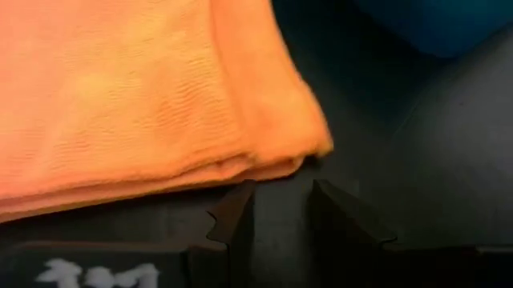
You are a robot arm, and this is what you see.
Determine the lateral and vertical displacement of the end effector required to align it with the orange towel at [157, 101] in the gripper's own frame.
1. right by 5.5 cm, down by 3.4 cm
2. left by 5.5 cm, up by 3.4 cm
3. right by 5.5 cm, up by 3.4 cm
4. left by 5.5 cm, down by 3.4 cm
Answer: 2
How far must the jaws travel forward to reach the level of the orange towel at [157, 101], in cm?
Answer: 1.6 cm
